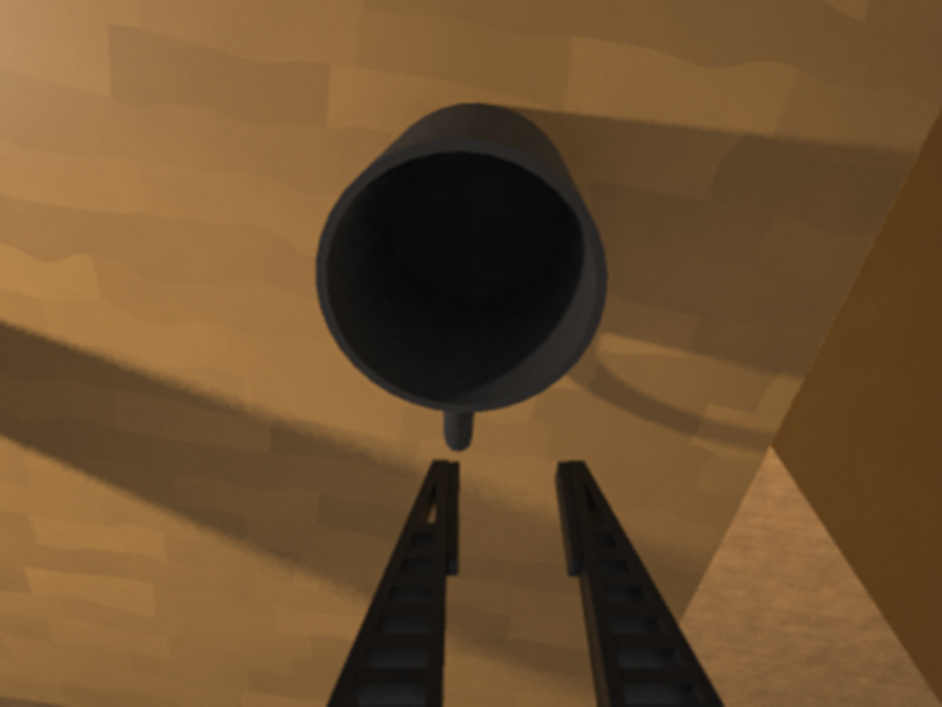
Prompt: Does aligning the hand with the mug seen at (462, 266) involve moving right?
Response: No

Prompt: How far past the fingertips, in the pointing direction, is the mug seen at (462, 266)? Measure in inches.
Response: Looks like 5.1 inches.

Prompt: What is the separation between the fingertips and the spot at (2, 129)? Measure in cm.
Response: 24.7 centimetres from the fingertips.

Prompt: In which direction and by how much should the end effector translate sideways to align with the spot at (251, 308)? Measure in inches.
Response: 4.2 inches to the left or so.

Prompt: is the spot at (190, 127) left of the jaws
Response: Yes

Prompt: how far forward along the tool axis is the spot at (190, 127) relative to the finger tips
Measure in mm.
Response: Roughly 151 millimetres ahead of the tips.

